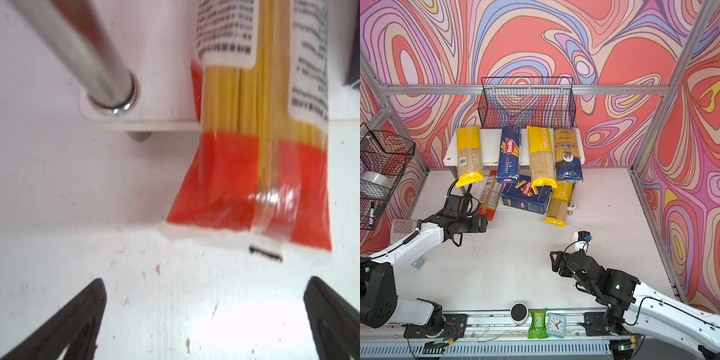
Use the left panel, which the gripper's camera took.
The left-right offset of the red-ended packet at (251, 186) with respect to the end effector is 22 millimeters right.
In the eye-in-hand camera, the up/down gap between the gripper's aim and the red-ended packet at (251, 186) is 43 millimeters up.
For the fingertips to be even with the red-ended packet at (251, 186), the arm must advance 18 millimeters.
